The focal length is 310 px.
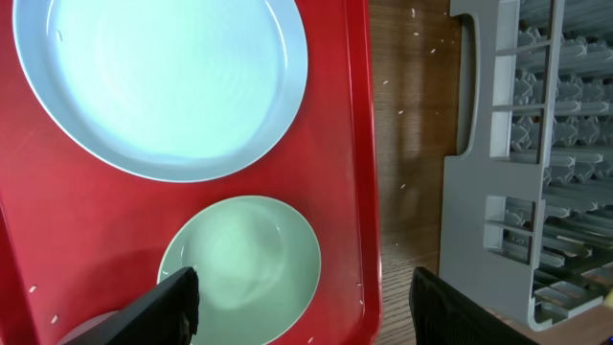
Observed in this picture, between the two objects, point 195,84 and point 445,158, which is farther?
point 445,158

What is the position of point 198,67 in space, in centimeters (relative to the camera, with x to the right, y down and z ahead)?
(-8.2, -8.1, 23.6)

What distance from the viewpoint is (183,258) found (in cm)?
24.5

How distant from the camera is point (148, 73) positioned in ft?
0.730

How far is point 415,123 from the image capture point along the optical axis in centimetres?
33.6

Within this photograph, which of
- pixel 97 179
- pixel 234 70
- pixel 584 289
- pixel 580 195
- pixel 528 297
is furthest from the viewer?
pixel 580 195

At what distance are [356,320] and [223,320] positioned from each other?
0.152 meters

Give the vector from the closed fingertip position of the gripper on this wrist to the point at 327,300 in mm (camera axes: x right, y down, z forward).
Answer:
(21, 95, 220)

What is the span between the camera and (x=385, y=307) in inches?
13.82

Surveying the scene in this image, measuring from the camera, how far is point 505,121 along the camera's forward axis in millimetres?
303

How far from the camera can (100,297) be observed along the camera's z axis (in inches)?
9.04

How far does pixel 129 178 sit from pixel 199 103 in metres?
0.076

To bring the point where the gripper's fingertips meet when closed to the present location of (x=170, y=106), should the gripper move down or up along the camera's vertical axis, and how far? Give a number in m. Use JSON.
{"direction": "up", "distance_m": 0.084}

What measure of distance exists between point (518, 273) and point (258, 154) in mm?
271

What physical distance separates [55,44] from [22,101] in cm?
4.2

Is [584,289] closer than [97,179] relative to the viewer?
No

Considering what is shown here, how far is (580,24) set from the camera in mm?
378

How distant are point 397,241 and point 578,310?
0.643ft

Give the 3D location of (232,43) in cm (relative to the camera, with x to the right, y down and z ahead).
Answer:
(-5.9, -10.2, 24.3)

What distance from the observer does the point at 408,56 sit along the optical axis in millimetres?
321

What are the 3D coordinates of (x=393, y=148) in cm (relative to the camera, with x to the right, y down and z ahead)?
(9.1, -2.7, 32.7)

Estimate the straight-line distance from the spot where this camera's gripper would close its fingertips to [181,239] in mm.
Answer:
168

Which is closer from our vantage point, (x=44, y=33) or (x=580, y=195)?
(x=44, y=33)

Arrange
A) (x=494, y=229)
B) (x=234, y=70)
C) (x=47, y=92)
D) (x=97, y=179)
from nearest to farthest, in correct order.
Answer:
(x=47, y=92)
(x=97, y=179)
(x=234, y=70)
(x=494, y=229)

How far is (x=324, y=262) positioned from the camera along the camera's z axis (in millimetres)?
308

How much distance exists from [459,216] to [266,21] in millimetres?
284

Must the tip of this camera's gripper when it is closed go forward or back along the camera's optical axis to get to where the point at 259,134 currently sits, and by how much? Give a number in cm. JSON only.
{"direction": "forward", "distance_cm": 16.3}
